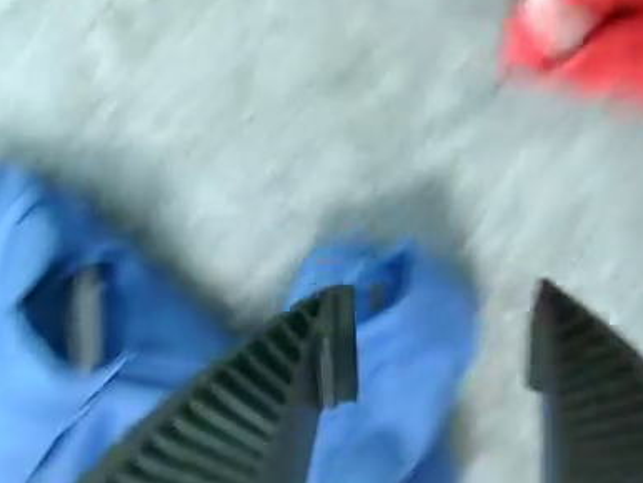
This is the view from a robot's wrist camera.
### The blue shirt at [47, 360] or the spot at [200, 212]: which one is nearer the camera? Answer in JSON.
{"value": "blue shirt at [47, 360]"}

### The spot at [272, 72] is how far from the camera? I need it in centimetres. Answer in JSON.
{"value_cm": 22.8}

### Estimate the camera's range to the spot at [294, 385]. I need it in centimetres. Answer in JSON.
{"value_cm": 10.9}

